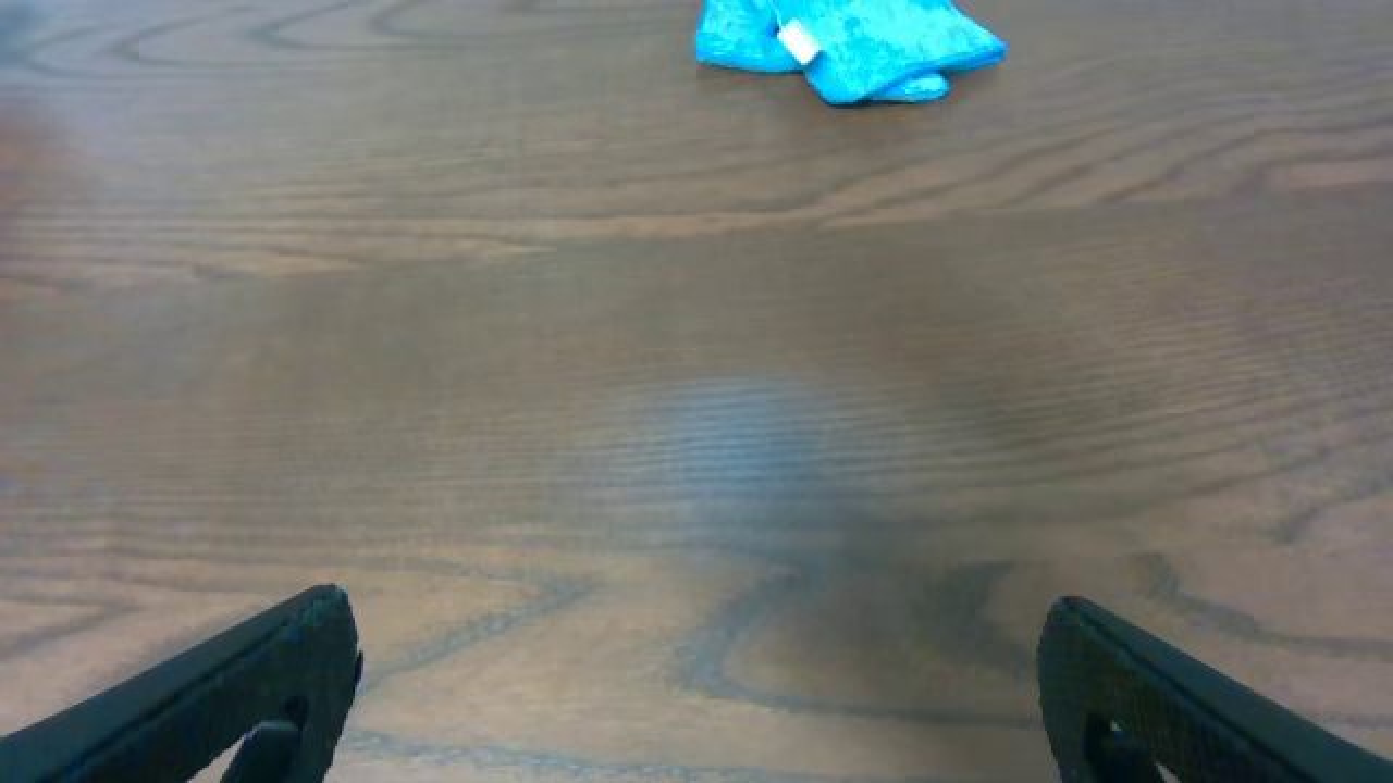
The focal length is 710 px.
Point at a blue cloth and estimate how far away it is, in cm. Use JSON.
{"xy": [893, 42], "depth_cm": 38.8}
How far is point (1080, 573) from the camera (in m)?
0.264
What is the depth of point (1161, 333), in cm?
31.5
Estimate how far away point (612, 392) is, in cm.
32.5
